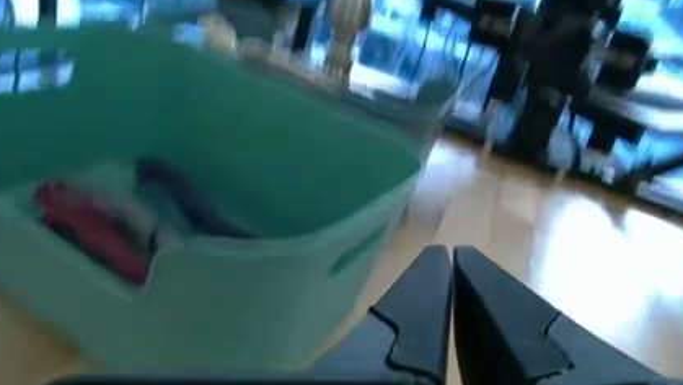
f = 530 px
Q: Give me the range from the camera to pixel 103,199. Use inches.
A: 15.6
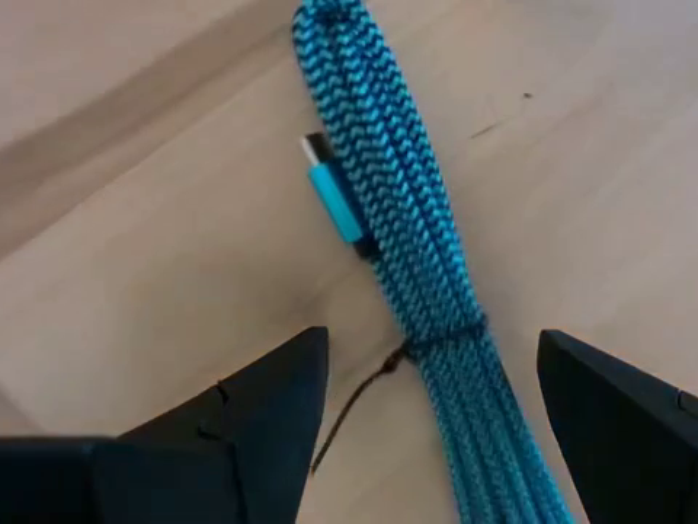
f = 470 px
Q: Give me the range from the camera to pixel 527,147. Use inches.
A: 4.7
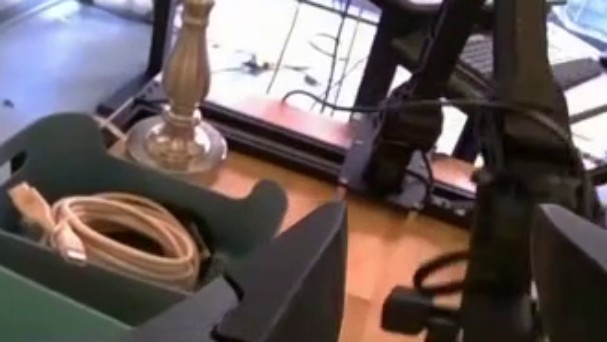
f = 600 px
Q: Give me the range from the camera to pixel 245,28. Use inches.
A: 123.7
